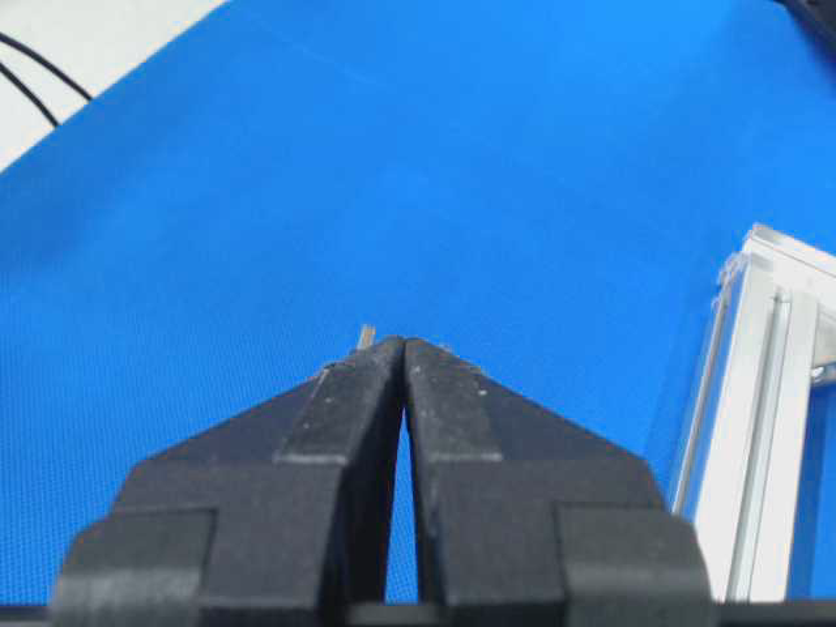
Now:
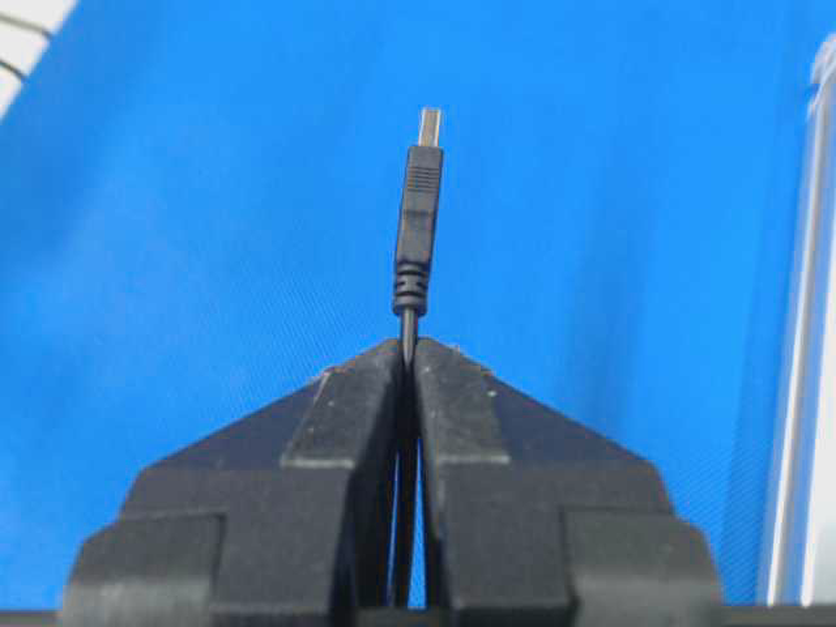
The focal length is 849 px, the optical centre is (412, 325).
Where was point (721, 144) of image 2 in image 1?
[646, 312]
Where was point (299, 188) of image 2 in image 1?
[287, 262]
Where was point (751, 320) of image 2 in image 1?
[650, 452]
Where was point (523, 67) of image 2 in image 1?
[495, 216]
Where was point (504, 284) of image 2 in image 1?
hidden
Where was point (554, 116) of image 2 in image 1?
[513, 259]
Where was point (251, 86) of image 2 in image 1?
[264, 175]
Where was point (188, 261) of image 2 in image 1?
[175, 296]
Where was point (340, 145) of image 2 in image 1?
[329, 238]
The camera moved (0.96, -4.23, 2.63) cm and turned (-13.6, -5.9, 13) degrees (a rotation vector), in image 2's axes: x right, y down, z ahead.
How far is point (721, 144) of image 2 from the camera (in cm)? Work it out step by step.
Match in image 1: (646, 312)
Lens distortion: small
With the camera's turn undone = (646, 312) rotated by (13.6, 5.9, -13) degrees = (721, 35)
Shift in y = 35 - 144 = -109 px
Pixels from centre = 35 - 325 = -290 px
Depth = (focal length · move down - pixels from centre · move ahead) / shift = (849 · (-4.23) - (-290) · 2.63) / (-109) = (-3591.27 - (-762.7)) / (-109) = -2828.57 / (-109) = 26.0 cm
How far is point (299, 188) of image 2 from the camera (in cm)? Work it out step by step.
Match in image 1: (287, 262)
Lens distortion: small
With the camera's turn undone = (287, 262) rotated by (13.6, 5.9, -13) degrees = (337, 77)
Shift in y = 77 - 188 = -111 px
Pixels from centre = 77 - 325 = -248 px
Depth = (focal length · move down - pixels from centre · move ahead) / shift = (849 · (-4.23) - (-248) · 2.63) / (-111) = (-3591.27 - (-652.24)) / (-111) = -2939.03 / (-111) = 26.5 cm
